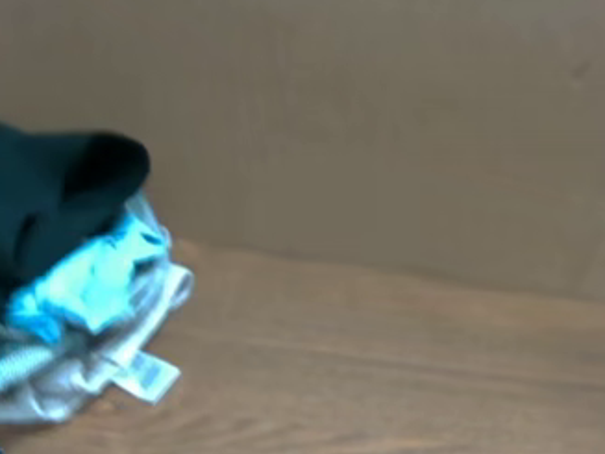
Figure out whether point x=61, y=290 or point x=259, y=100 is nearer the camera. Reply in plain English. When point x=259, y=100 and point x=61, y=290 are compared by distance to the camera, the closer is point x=61, y=290.
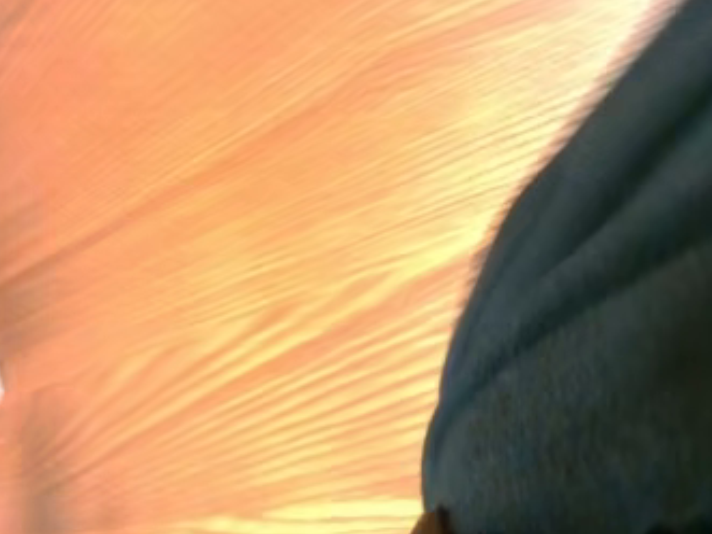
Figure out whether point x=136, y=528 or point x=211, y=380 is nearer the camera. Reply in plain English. When point x=211, y=380 and point x=136, y=528 are compared by distance to the camera, the closer is point x=211, y=380.
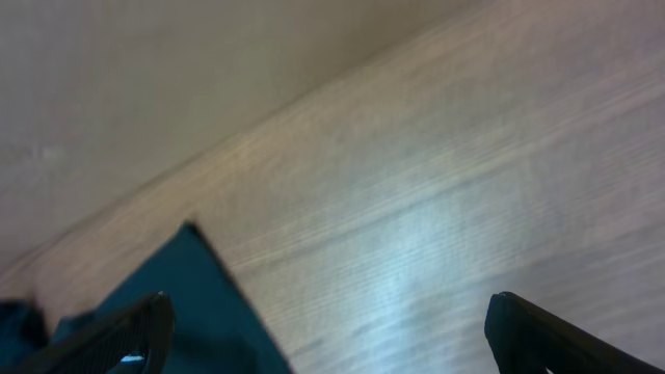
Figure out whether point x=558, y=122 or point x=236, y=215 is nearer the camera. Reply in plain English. When point x=236, y=215 and point x=558, y=122 are compared by distance to the camera, the closer is point x=558, y=122.
